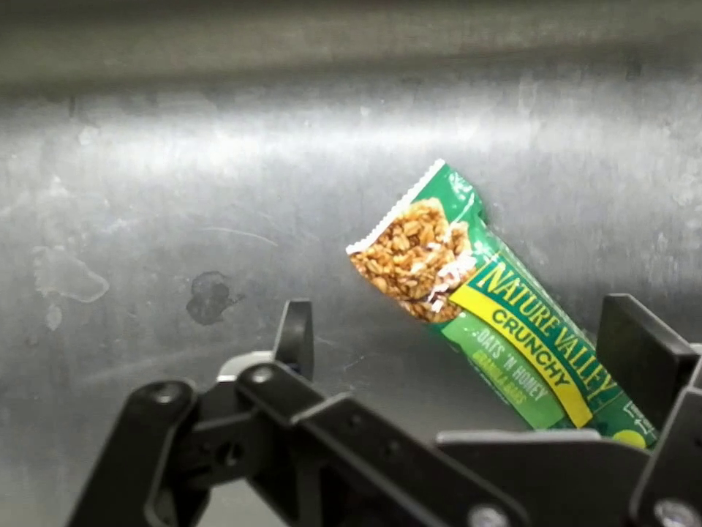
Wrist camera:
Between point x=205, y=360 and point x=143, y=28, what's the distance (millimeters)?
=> 139 millimeters
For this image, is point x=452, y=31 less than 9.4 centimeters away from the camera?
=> No
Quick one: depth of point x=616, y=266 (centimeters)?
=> 20.5 centimeters
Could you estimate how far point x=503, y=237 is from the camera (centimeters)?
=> 20.9 centimeters
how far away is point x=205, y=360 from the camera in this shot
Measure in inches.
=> 9.4 inches
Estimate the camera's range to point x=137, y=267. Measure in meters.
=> 0.233 meters
